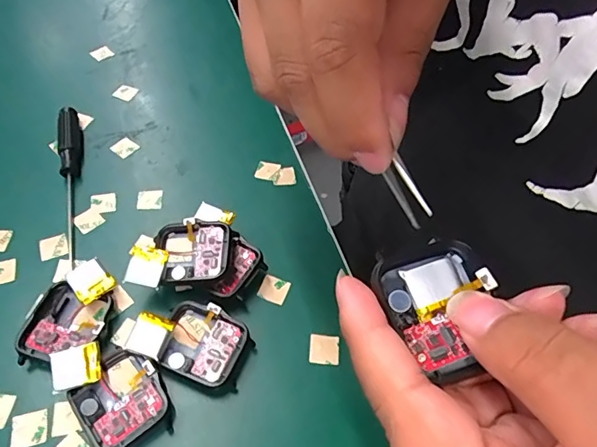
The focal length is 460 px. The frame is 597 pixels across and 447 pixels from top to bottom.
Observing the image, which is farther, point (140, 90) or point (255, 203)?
point (140, 90)

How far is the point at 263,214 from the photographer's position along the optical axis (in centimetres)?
29.5

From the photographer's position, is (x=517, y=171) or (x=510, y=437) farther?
(x=517, y=171)

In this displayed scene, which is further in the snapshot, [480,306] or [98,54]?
[98,54]

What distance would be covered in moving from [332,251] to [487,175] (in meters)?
0.098

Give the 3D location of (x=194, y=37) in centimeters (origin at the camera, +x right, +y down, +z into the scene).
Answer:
(-9.5, -16.9, 41.1)

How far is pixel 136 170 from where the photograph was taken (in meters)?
0.305

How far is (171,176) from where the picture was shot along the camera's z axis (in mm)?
304

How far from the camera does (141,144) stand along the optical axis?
12.63 inches

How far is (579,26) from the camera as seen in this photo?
6.82 inches

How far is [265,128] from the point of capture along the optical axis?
34.0cm

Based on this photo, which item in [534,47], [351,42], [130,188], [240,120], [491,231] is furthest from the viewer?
[240,120]

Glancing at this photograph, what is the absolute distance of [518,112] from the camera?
0.206m

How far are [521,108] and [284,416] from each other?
180 millimetres

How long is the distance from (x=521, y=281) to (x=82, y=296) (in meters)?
0.213

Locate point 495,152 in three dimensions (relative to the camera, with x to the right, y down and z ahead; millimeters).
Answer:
(92, -33, 219)

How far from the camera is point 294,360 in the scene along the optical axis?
0.782ft

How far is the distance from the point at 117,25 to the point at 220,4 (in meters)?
0.103

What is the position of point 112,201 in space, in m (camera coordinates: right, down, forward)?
(-0.120, -0.014, 0.288)

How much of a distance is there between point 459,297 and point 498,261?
0.075 m

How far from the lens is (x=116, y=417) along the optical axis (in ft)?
0.676

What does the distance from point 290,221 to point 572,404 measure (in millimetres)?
201

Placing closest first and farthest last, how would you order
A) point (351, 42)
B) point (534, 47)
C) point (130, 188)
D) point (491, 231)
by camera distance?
point (351, 42), point (534, 47), point (491, 231), point (130, 188)
